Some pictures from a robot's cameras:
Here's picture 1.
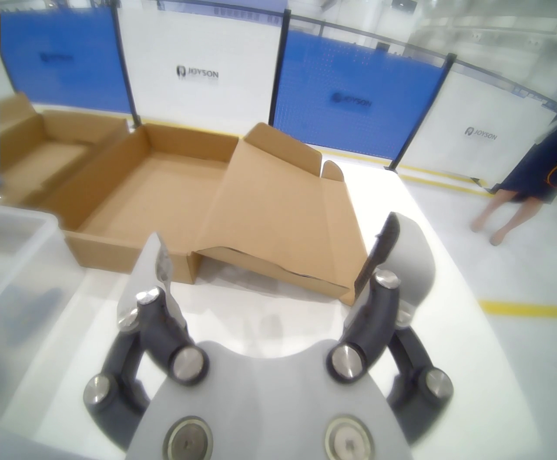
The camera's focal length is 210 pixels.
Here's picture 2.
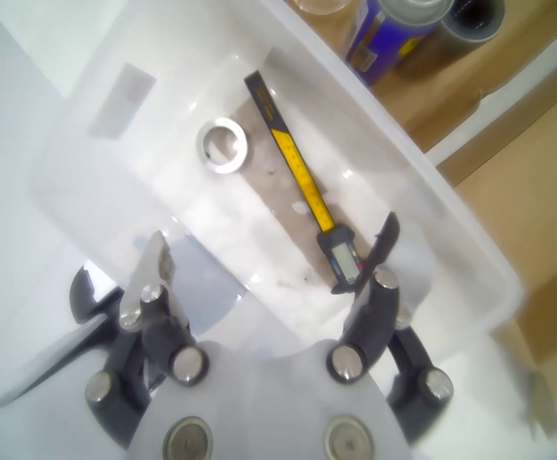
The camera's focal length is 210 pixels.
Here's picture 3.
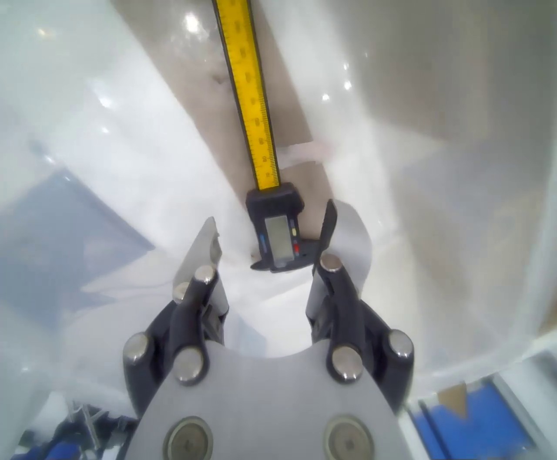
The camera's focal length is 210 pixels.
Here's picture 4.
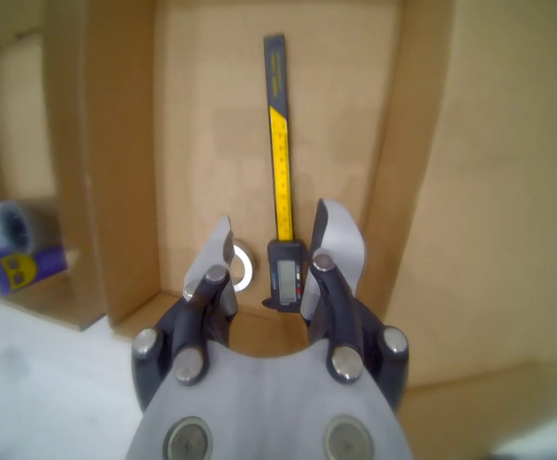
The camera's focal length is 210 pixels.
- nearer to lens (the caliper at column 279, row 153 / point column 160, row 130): caliper at column 279, row 153
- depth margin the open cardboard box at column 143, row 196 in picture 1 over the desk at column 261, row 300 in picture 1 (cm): 10.2
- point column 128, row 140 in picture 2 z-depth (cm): 21.8
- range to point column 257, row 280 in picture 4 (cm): 21.3
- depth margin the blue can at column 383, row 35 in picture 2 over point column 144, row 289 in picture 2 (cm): 2.8
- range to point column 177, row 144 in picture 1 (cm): 47.7
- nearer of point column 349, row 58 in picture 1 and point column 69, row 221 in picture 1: point column 69, row 221 in picture 1
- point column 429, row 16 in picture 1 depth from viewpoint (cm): 156.0
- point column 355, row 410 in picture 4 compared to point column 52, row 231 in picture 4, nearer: point column 355, row 410 in picture 4
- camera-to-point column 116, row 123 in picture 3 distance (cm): 11.3
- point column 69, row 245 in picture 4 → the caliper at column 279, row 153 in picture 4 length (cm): 19.3
